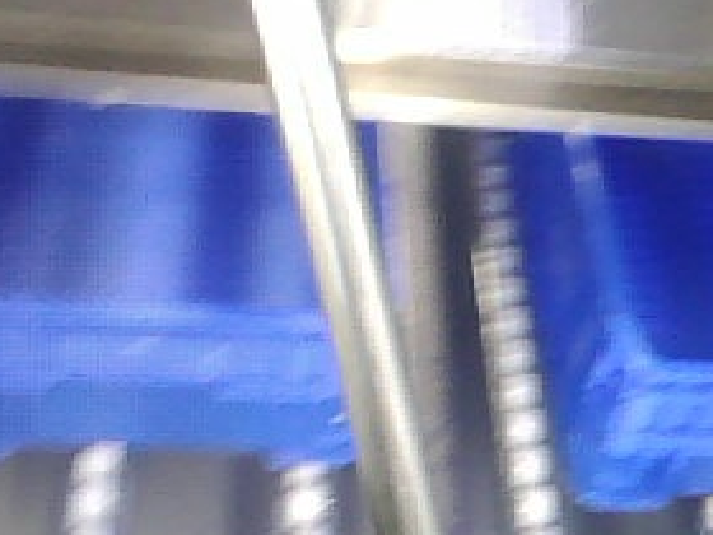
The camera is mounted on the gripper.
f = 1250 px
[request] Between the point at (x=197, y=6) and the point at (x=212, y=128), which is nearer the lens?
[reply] the point at (x=197, y=6)
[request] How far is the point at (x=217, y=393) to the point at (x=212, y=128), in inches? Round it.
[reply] 13 inches
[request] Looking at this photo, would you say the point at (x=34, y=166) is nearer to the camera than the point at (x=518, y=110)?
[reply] no
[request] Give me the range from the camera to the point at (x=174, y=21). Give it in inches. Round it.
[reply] 18 inches
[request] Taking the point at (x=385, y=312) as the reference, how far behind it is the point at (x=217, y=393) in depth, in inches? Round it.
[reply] 31 inches
